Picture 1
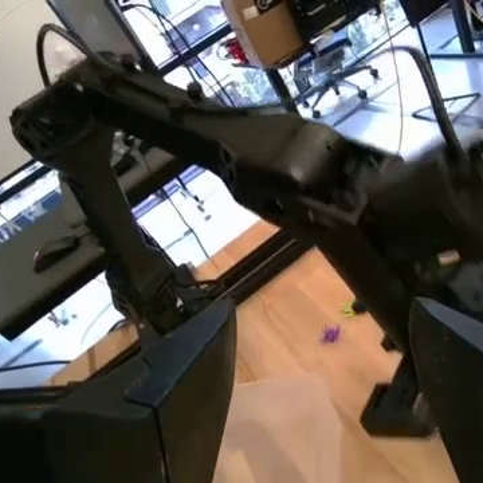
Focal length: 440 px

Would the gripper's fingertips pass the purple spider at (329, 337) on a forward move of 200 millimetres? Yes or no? no
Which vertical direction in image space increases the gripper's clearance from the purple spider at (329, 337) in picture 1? up
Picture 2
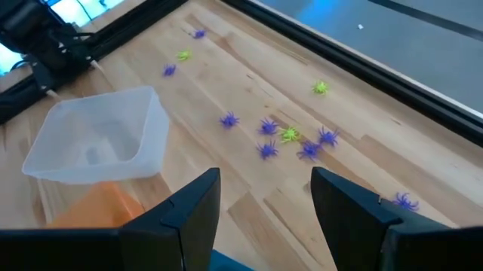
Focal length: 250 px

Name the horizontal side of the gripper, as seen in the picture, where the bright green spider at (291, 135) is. right
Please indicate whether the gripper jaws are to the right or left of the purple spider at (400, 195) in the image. left
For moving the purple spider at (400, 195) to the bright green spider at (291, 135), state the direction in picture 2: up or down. up
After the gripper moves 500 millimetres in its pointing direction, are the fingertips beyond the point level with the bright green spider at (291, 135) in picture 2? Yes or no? yes
